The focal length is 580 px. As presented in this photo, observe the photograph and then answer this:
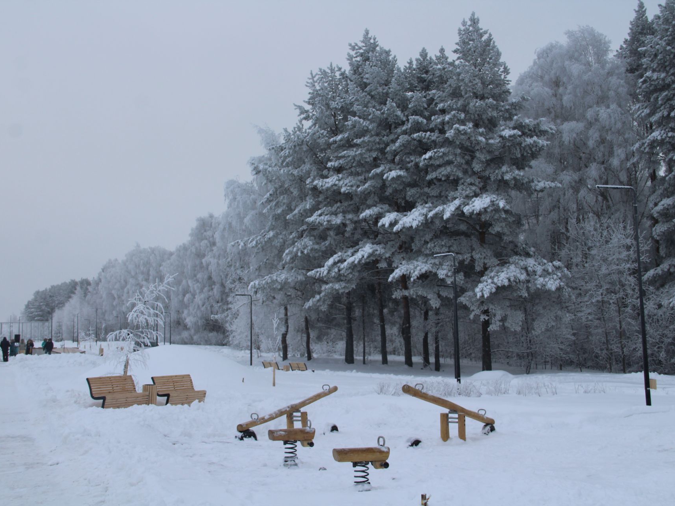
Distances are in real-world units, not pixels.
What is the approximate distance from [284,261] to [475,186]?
1252 centimetres

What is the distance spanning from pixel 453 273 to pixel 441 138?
28.5ft

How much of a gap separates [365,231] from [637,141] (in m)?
16.5

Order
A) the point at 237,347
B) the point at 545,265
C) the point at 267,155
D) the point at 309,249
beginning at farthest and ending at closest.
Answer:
the point at 237,347, the point at 267,155, the point at 309,249, the point at 545,265

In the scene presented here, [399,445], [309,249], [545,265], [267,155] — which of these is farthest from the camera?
[267,155]

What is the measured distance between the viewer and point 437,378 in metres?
22.1

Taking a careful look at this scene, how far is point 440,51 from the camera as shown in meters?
34.3

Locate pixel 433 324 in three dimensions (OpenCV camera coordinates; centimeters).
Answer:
(565, 422, 3388)

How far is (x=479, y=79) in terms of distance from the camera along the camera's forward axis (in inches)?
1213

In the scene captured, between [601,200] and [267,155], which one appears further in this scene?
[267,155]

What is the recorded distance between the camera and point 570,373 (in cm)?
2919

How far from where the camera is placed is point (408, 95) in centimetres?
3294

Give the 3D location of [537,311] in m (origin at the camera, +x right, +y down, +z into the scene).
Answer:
(10.41, 3.05, 29.87)

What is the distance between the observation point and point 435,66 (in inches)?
1323

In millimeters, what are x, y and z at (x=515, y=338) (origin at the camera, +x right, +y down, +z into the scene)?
(10662, 5154, 34426)

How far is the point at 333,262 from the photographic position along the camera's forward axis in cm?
3213

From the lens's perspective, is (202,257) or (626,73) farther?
(202,257)

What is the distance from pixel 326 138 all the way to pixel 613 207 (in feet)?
59.2

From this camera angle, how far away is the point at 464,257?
30.1 metres

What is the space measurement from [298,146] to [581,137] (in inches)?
677

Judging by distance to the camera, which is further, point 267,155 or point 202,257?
point 202,257

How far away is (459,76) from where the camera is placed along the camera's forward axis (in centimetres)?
3066

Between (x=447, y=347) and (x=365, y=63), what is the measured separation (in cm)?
2005
